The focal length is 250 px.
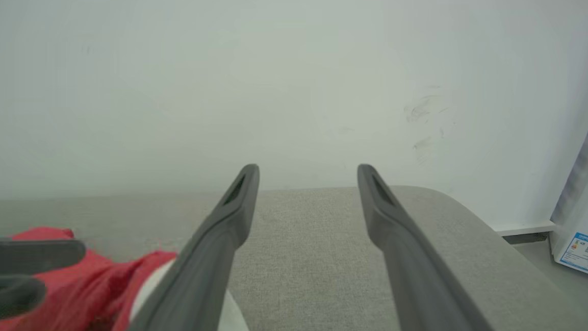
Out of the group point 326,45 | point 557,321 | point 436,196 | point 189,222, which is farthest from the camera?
point 326,45

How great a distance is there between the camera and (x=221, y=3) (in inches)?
19.18

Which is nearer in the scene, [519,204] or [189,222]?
[189,222]

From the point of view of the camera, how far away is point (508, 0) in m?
0.50

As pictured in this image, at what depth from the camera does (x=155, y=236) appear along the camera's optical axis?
0.34 m

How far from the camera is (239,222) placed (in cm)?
8.6

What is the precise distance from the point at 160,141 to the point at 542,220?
1.18 metres

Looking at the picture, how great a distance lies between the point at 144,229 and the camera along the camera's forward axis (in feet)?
1.17

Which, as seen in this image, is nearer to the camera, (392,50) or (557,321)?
(557,321)

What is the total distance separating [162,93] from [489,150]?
840mm

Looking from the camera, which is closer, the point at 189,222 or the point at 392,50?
the point at 189,222

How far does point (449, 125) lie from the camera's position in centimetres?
61.4

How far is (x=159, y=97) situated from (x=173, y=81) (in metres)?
0.05

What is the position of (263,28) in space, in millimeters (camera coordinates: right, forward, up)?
(-63, 509, 285)

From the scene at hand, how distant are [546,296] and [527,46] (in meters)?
0.60

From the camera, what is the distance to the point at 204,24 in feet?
1.64

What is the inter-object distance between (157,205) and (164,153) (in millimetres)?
224

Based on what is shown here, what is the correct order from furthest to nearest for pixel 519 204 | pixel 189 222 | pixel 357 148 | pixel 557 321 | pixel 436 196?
pixel 519 204, pixel 357 148, pixel 436 196, pixel 189 222, pixel 557 321

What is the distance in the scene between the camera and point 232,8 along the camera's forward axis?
492 millimetres

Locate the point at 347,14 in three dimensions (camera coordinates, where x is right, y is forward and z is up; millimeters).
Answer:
(111, 505, 320)

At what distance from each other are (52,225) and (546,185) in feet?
3.91

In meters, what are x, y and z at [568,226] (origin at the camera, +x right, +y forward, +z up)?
(0.872, 0.716, -0.195)

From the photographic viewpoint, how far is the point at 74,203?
43.3 centimetres
